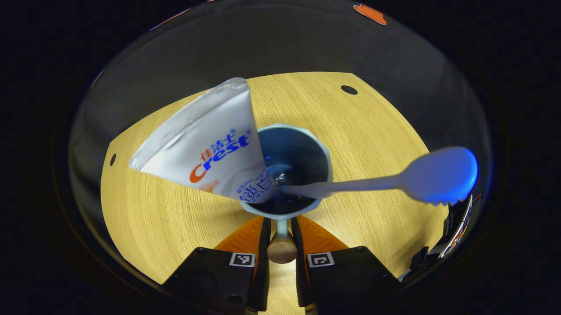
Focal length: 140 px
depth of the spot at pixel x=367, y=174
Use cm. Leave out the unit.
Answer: 23.5
